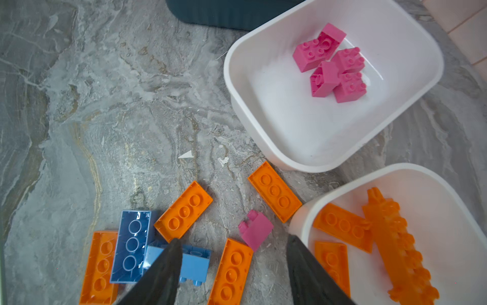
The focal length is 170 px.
1. Suppose the orange brick at column 231, row 272 gets towed away from the long orange bar. Which side of the orange brick at column 231, row 272 is at the back, left or right?
Right
2. Which appears later when sweeping across the photo from left to right, the orange brick at column 231, row 272 or the long orange bar?
The long orange bar
